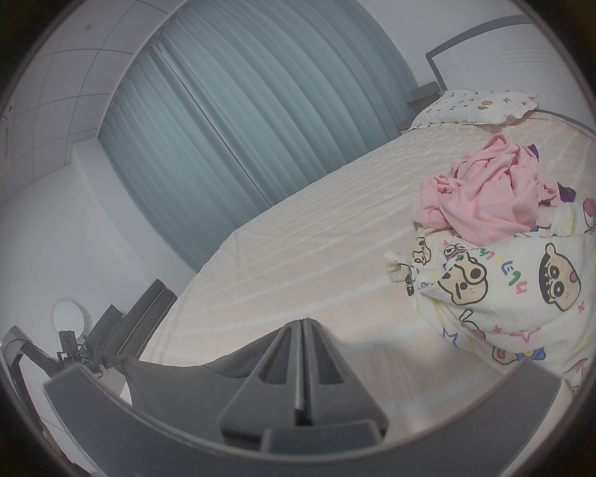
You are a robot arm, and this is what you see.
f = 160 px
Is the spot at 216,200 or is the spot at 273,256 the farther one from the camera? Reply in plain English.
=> The spot at 216,200 is deeper.
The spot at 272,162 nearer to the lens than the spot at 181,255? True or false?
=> True.
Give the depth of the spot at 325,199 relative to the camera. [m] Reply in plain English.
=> The depth is 0.632 m.
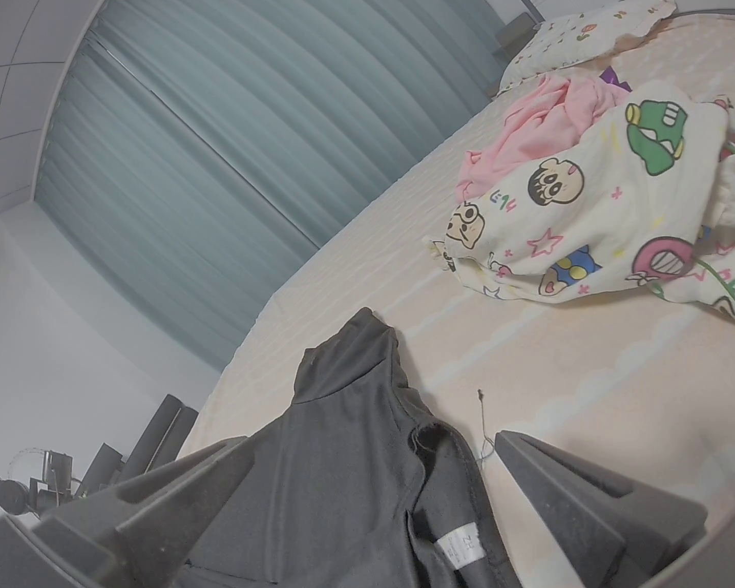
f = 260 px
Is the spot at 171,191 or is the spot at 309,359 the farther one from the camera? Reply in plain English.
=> The spot at 171,191 is deeper.
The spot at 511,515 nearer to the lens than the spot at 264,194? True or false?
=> True.
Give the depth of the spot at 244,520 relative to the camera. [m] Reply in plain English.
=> The depth is 0.237 m.
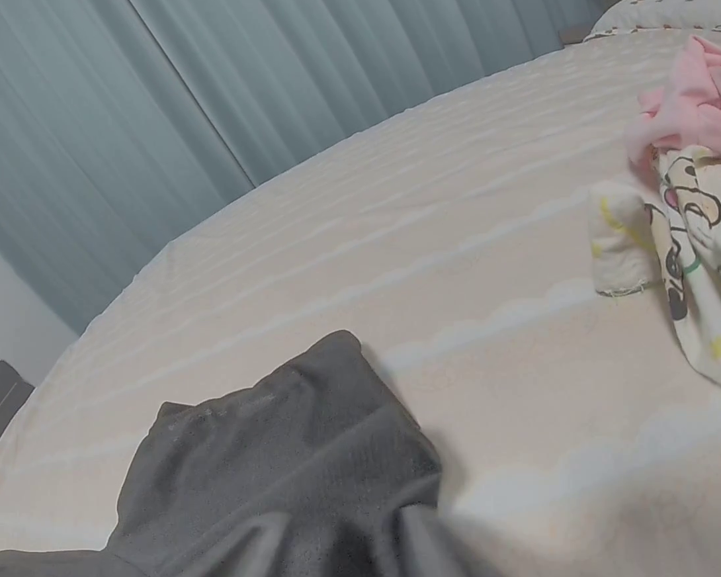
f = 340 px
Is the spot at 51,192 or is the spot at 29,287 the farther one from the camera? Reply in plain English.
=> The spot at 29,287 is deeper.
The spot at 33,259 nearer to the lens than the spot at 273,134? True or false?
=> False.
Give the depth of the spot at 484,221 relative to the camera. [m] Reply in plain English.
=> The depth is 0.230 m.
